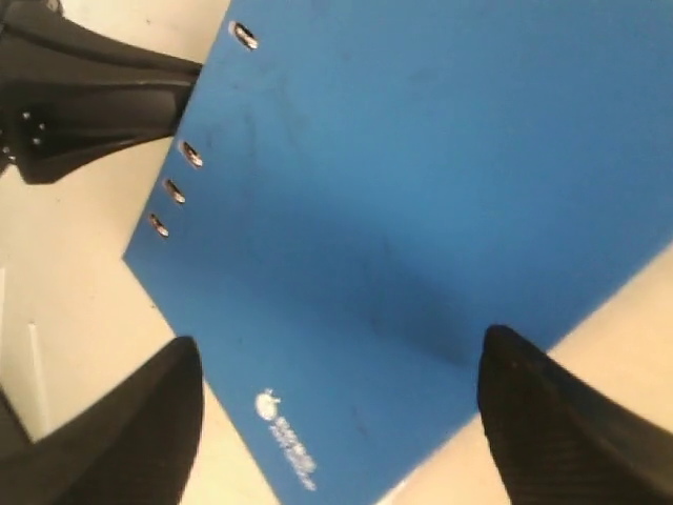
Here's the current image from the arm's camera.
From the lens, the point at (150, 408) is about 8.7 centimetres away.
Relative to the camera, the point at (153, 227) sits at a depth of 22.5 centimetres.
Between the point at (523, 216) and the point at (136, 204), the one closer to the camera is the point at (523, 216).
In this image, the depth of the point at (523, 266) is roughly 12.6 centimetres.
